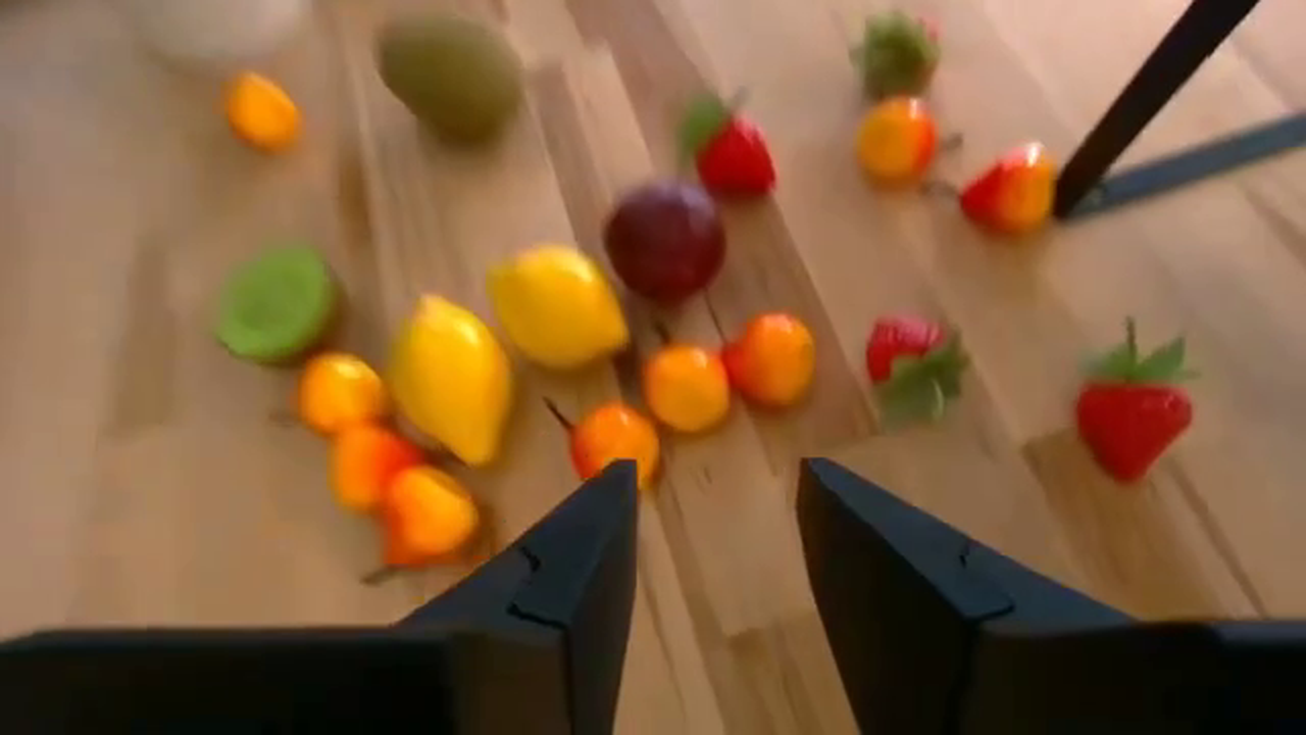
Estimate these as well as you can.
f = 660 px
(1) Counting pixel rows from the top of the image, which of the larger strawberry near (919, 360) or the plum has the higher row index?
Solution: The larger strawberry.
(2) If you cropped inward from the left edge of this photo, which would be cut off first, the larger strawberry near (919, 360) or the plum?
Solution: The plum.
(3) In a horizontally flipped copy of this photo, is the larger strawberry near (919, 360) to the right or left of the plum?
Solution: Left.
(4) After a quarter turn clockwise of the image, which of the larger strawberry near (919, 360) or the plum lies closer to the right edge?
Solution: The plum.
